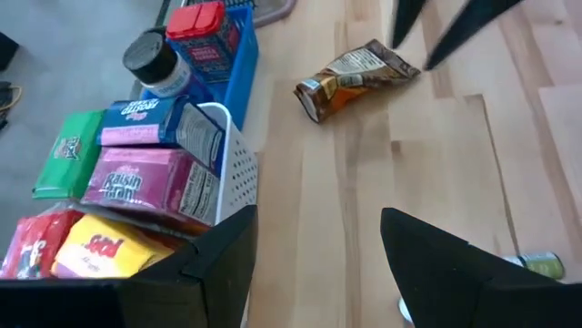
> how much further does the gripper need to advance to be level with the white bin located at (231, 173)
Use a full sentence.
Along where the gripper points, the separation between its tips and the white bin located at (231, 173) is 12.4 cm.
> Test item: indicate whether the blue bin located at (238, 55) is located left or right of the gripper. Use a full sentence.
From the hand's current position, the blue bin located at (238, 55) is to the left.
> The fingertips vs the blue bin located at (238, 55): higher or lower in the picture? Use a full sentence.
In the picture, the fingertips appear lower than the blue bin located at (238, 55).
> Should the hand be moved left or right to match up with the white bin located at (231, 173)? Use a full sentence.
From the hand's current position, the white bin located at (231, 173) is to the left.
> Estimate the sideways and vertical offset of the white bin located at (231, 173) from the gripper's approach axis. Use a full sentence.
It's 6.0 cm to the left and 3.0 cm down in the gripper's frame.
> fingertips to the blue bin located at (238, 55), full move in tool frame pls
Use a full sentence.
The gripper should go 6.9 cm to the left, 6.0 cm up and 23.8 cm forward.
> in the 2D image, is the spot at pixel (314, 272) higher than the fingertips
No.
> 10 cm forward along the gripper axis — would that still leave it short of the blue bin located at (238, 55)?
yes
